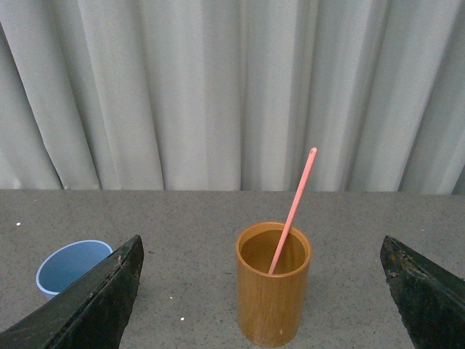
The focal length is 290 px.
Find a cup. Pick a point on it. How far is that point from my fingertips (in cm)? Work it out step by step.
Where the fingertips would meet: at (255, 243), depth ≈ 10.0 cm
Cup: at (270, 299), depth ≈ 29.6 cm
Ahead = object depth - fingertip depth = 29.6 - 10.0 = 19.6 cm
Right of the fingertips ≈ 3.1 cm
Down from the fingertips ≈ 10.3 cm
Distance = √(ahead² + right² + down²) = √(19.6² + 3.1² + 10.3²) = 22.4 cm
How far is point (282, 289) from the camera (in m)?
0.287
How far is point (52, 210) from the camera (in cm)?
58.2
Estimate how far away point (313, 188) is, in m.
0.669
